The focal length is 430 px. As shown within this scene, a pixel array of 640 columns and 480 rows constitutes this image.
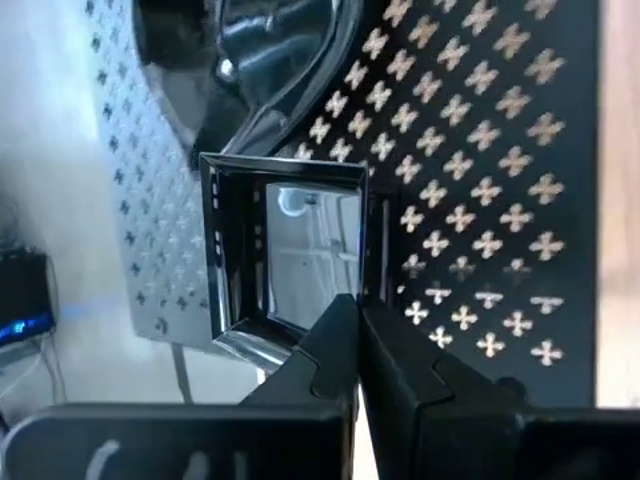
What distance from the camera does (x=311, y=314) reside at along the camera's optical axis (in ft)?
0.42

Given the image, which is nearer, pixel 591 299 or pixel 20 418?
pixel 591 299

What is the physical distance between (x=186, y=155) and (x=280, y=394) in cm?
15.0

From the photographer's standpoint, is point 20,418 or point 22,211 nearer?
point 22,211

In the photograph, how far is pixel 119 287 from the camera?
1950 millimetres

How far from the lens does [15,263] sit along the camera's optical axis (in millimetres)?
2155

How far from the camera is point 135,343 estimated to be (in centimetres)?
198.0

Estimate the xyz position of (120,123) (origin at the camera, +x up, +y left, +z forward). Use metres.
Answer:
(0.057, 0.097, 0.211)

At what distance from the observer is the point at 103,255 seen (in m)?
1.96

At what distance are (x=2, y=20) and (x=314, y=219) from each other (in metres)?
2.60

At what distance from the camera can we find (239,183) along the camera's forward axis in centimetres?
12.8

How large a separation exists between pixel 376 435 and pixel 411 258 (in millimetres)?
69

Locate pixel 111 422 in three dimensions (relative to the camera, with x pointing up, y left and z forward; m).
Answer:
(-0.015, 0.017, 0.034)

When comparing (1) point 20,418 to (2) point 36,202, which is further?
(1) point 20,418

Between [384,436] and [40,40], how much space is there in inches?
92.91

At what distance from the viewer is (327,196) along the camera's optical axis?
117 millimetres

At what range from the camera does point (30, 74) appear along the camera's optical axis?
6.478ft

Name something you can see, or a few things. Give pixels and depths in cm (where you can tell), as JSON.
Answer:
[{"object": "rounder glossy dish", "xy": [275, 48]}, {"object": "square plate", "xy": [288, 247], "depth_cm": 12.8}]
